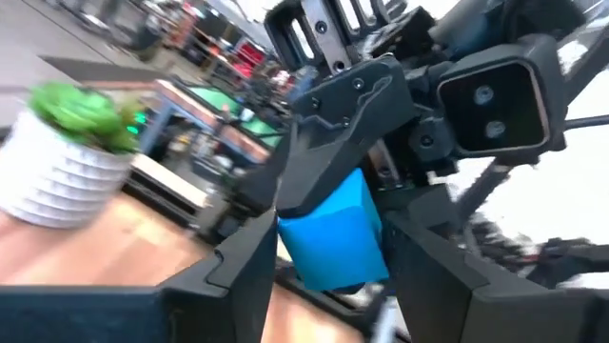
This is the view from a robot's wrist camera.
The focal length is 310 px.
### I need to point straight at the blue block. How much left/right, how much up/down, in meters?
left 0.002 meters, down 0.001 meters

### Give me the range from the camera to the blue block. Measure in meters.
approx. 0.104 meters

